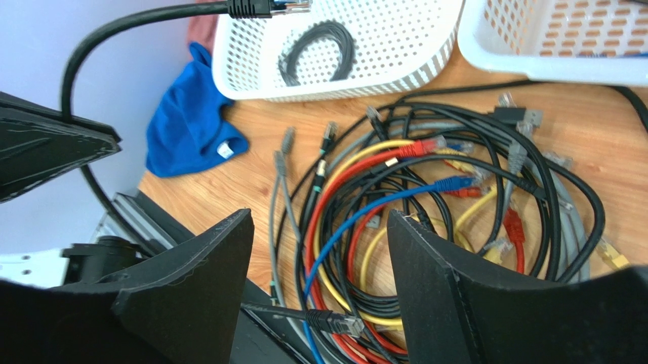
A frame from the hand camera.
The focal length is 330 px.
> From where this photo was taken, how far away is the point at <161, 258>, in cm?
Estimated at 9.1 cm.
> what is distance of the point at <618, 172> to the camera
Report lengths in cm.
Depth: 26.7 cm.
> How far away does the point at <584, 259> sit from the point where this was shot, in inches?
Its depth is about 9.3 in.
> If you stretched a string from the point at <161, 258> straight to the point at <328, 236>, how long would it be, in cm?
approx 27.7 cm
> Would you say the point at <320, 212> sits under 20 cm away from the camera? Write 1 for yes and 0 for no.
0
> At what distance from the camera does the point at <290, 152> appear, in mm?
475 mm from the camera.
